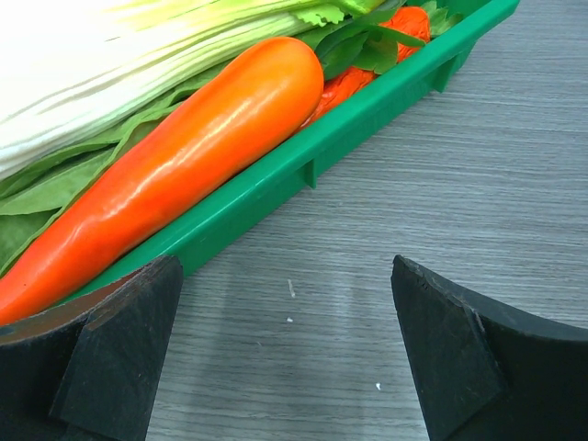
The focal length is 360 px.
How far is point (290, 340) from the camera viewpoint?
19.0 centimetres

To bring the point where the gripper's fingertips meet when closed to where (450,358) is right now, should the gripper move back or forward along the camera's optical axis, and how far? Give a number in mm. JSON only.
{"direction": "back", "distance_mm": 51}

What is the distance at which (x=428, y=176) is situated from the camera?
237mm

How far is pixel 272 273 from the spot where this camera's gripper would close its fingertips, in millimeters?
60

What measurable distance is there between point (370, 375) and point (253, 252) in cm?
9.3

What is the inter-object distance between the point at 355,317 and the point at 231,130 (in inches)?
4.60

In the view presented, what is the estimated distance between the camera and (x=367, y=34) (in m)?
0.191

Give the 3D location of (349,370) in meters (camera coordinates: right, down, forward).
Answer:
(0.028, 0.075, 0.183)

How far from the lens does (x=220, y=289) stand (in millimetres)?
203

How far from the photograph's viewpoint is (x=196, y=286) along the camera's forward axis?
20.5 centimetres

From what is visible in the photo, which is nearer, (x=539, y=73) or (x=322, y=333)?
(x=322, y=333)

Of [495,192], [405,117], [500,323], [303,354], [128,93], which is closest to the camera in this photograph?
[500,323]

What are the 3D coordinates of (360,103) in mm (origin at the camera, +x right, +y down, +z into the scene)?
(33, -60, 182)

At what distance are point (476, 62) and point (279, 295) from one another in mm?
244

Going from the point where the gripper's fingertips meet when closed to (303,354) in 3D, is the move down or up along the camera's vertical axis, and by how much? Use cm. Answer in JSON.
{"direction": "down", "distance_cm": 5.0}

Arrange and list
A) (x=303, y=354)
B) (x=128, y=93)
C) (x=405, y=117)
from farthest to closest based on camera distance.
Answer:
(x=405, y=117) > (x=303, y=354) > (x=128, y=93)

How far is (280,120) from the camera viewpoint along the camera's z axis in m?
0.160

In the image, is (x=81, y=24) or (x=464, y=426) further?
(x=81, y=24)

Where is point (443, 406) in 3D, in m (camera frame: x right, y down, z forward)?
(0.043, 0.053, 0.103)

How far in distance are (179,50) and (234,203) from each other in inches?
3.29

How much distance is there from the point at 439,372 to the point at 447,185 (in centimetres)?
15.7

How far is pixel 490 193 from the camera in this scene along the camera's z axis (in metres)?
0.230

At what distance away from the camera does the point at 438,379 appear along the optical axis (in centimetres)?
10.5

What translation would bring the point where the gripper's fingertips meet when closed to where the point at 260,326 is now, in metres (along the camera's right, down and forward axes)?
(-0.015, 0.038, 0.044)

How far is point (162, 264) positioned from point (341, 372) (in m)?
0.107

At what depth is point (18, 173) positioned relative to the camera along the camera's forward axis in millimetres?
153
